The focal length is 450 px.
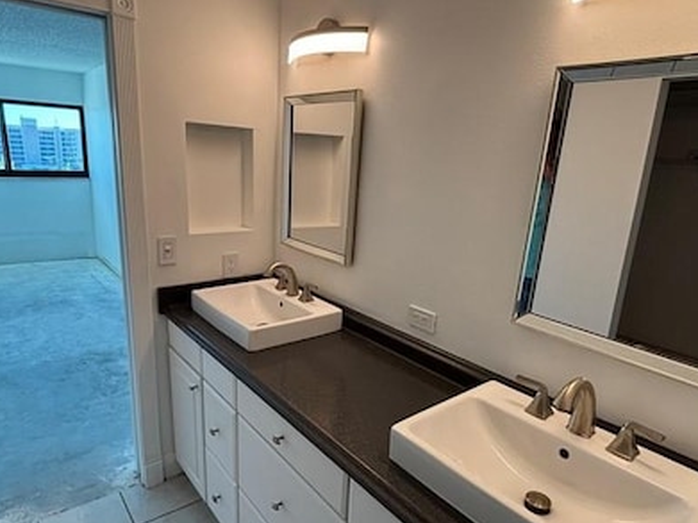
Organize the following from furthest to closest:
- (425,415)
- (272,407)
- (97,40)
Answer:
(97,40) → (272,407) → (425,415)

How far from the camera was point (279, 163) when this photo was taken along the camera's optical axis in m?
2.21

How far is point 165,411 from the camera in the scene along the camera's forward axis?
82.9 inches

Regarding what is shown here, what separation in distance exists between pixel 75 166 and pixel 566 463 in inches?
281

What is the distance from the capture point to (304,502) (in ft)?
4.08

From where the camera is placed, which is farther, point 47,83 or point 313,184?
point 47,83

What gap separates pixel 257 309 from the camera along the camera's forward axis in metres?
2.13

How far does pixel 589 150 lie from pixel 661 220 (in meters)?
0.24

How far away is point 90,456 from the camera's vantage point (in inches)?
90.6

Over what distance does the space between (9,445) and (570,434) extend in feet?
9.02

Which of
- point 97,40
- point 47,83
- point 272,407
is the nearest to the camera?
point 272,407

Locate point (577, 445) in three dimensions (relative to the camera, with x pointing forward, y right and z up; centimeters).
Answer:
(103, 52, -42)

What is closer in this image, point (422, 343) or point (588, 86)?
point (588, 86)

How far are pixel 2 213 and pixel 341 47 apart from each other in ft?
20.0

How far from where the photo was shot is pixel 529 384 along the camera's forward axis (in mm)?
1269

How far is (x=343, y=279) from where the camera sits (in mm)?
1923

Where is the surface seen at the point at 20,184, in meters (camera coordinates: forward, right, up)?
(5.89, -4.36, 1.00)

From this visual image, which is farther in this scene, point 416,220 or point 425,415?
point 416,220

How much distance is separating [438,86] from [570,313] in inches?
31.6

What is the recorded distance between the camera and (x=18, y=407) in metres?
2.68

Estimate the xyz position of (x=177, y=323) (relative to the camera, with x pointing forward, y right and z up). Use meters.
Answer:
(1.87, -0.72, -0.27)

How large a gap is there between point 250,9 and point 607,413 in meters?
2.03

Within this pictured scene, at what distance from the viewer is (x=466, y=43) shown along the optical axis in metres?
1.39
